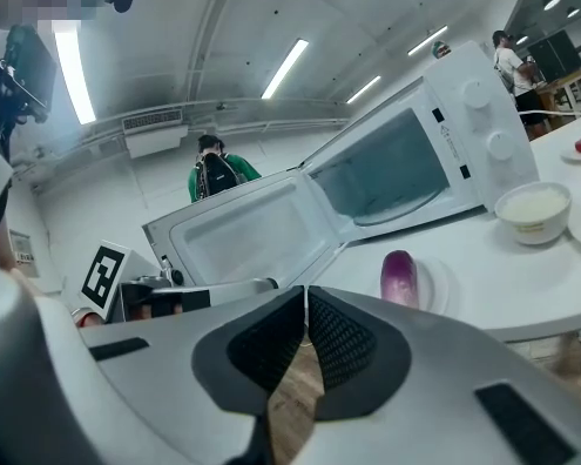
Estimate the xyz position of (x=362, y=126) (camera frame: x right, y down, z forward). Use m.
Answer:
(0.136, -0.199, 0.281)

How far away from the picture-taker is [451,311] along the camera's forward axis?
0.140 metres

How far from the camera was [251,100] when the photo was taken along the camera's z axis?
110.50 inches

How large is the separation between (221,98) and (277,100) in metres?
1.380

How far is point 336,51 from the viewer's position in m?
2.742

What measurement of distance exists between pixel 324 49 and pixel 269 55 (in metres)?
1.402

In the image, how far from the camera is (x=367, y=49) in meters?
2.911

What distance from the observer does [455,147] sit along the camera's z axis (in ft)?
0.630

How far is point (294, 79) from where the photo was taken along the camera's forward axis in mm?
3266

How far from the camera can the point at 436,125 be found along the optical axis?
0.645ft

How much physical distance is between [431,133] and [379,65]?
6.533 m

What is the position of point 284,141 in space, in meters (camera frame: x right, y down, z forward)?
(-0.168, -2.198, 3.934)

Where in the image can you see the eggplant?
[399, 275]

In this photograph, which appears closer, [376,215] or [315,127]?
[376,215]

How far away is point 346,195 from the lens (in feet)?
1.768

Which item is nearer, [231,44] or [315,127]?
[231,44]

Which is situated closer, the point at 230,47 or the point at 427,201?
the point at 427,201

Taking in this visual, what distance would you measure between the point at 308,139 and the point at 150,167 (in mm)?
3746
